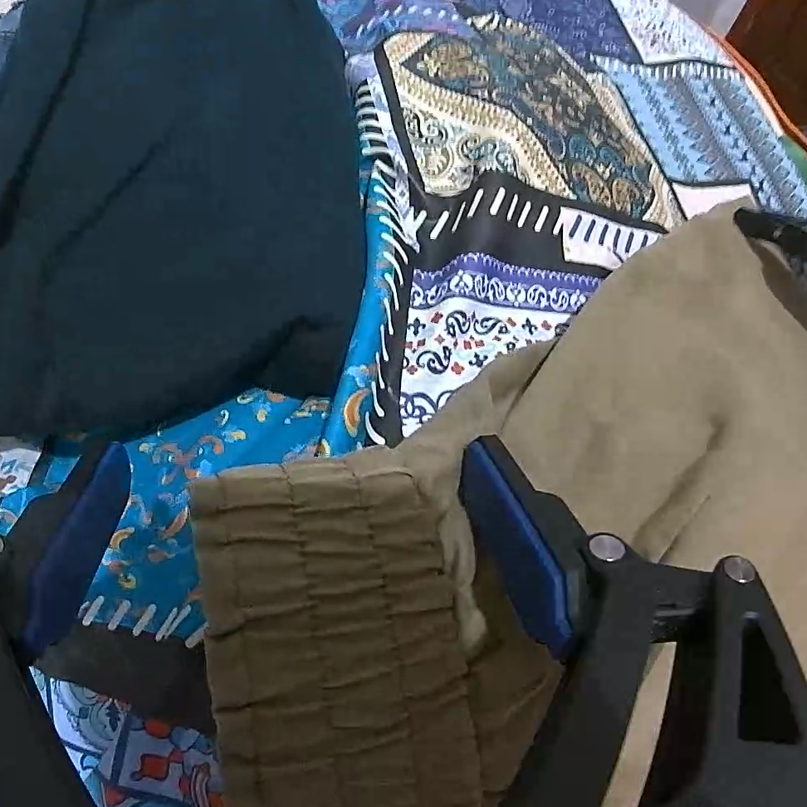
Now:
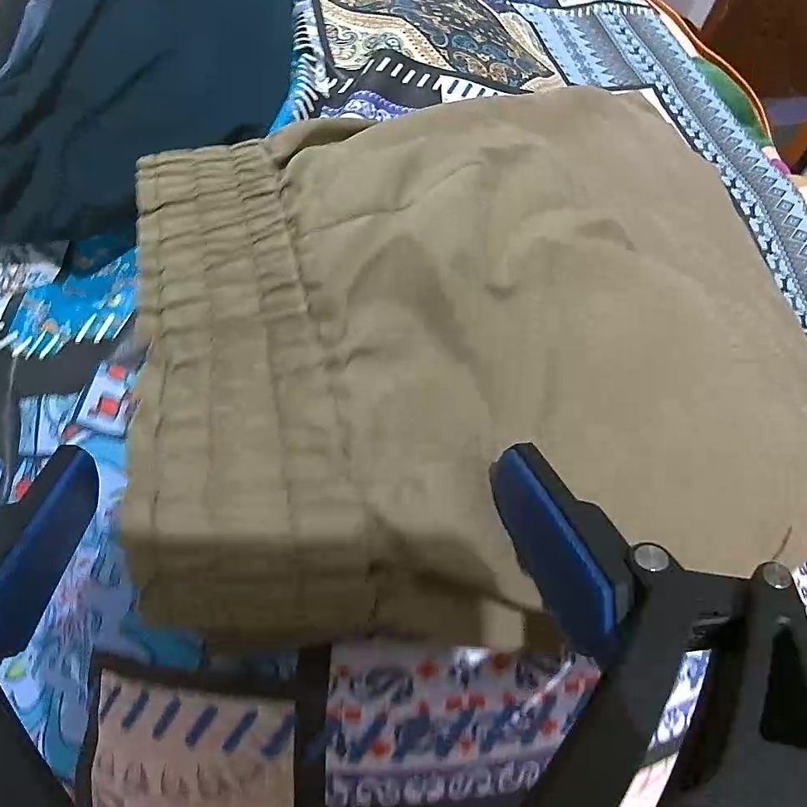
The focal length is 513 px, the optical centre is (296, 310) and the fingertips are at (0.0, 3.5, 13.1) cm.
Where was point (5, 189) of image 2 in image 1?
out of view
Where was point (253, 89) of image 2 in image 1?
[309, 220]
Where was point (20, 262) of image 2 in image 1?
out of view
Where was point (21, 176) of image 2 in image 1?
out of view
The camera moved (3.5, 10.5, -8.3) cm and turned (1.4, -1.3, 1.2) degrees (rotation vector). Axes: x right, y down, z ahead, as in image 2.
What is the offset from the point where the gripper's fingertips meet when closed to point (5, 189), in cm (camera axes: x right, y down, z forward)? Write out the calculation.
Same point in image 1: out of view, so can't triangulate
Depth by eye ≈ 26.2 cm
Right of the camera ≈ -17.2 cm
Down from the camera ≈ -7.2 cm
From the fingertips = (right, down, depth) - fingertips = (-17.2, -7.2, 26.2) - (0.0, 3.5, 13.1) = (-17.2, -10.7, 13.1) cm
Between the fingers? no
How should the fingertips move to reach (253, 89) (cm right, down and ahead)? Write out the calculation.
Same point in image 1: (309, 220)
Lens distortion: too large to triangulate
Depth by eye ≈ 28.6 cm
Right of the camera ≈ -2.6 cm
Down from the camera ≈ -13.3 cm
From the fingertips = (right, down, depth) - fingertips = (-2.6, -13.3, 28.6) - (0.0, 3.5, 13.1) = (-2.6, -16.8, 15.5) cm
Between the fingers? no
